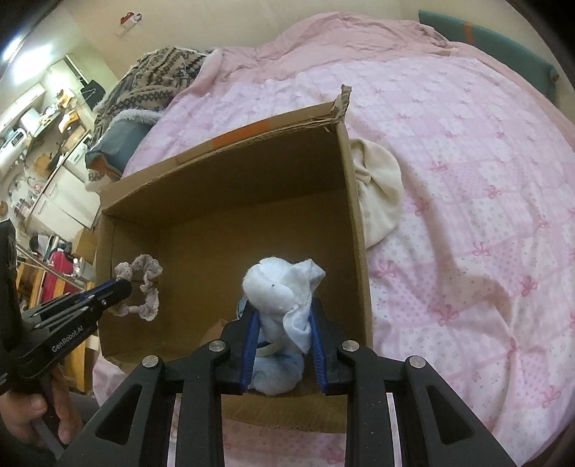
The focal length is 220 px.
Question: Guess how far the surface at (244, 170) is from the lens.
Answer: Approx. 16.6 centimeters.

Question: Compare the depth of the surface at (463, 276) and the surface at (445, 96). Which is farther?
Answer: The surface at (445, 96).

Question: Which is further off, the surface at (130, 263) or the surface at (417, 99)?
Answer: The surface at (417, 99).

